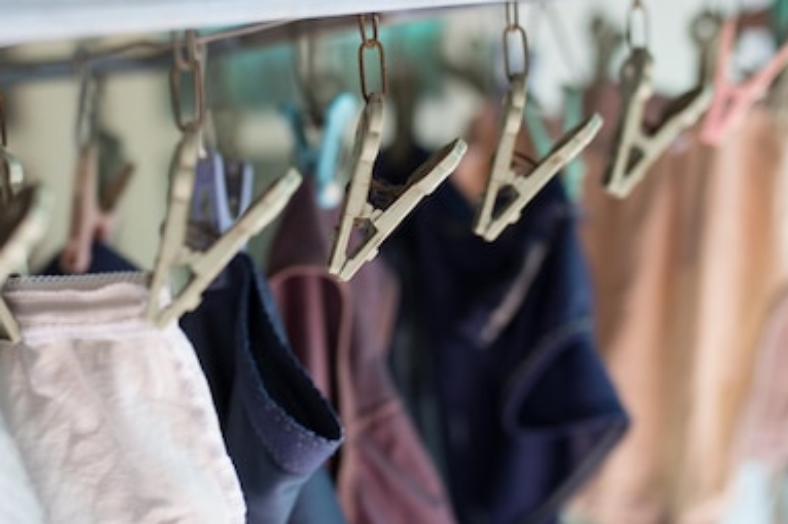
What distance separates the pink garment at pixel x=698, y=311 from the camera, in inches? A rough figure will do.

40 inches.

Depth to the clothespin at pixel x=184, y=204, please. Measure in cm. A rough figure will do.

62 centimetres.

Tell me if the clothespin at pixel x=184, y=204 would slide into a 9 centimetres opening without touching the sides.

Yes.

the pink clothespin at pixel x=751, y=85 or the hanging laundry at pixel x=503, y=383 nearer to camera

The pink clothespin.

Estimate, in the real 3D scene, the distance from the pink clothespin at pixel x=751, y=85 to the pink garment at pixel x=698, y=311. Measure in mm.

225 millimetres.

